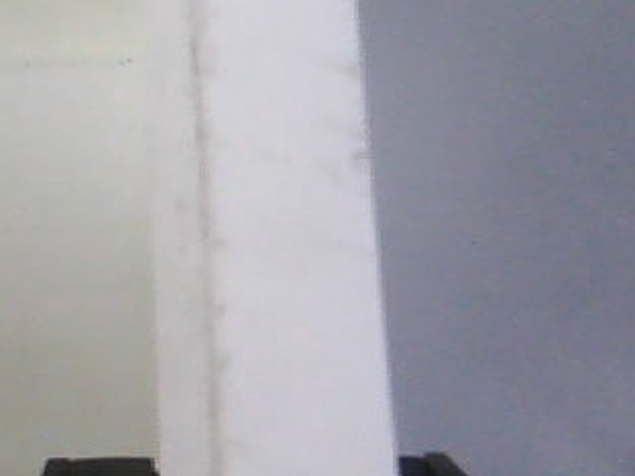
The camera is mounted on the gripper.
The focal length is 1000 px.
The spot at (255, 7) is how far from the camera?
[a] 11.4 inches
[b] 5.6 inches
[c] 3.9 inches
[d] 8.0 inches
c
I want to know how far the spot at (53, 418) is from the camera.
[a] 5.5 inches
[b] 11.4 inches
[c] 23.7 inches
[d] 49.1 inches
b
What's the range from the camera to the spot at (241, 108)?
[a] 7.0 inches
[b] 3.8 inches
b
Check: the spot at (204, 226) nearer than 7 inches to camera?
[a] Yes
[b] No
a
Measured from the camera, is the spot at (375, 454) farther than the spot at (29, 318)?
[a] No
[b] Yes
a
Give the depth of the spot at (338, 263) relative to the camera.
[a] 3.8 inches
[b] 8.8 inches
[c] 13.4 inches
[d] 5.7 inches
a
